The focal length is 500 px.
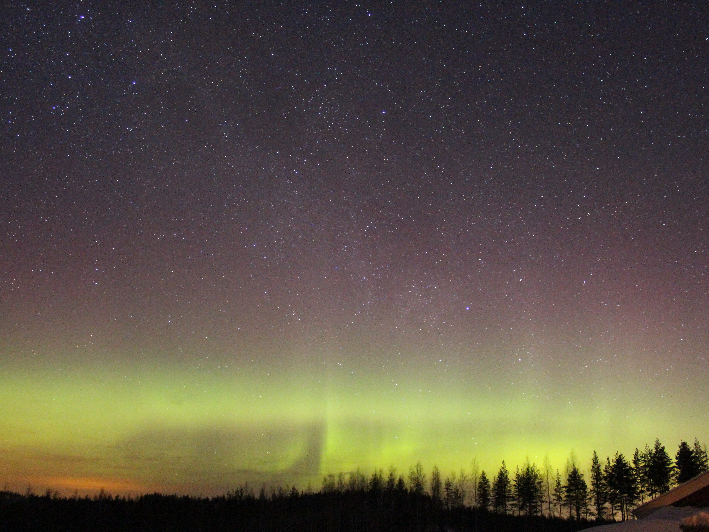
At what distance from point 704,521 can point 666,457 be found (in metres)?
60.6

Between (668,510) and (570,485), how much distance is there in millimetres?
72792

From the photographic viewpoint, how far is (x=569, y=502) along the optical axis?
224ft

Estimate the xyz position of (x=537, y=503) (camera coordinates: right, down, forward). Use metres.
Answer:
(27.62, 35.23, 73.42)

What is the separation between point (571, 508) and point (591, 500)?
152 inches

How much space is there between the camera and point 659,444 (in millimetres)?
55030

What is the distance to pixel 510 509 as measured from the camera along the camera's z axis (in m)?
76.5

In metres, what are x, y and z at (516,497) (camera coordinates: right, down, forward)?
(25.18, 35.22, 75.31)

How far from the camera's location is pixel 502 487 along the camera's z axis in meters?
76.4

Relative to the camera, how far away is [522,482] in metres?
74.7

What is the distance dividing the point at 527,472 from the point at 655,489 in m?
22.2

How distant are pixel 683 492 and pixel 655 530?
1.04m

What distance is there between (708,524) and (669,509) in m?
1.40

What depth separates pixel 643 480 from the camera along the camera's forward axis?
2234 inches

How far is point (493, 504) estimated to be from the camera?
78455 millimetres

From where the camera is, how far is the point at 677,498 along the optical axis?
5.80m

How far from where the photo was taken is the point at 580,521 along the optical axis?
66459mm

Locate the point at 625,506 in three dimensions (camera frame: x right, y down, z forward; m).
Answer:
(33.18, 29.12, 59.76)
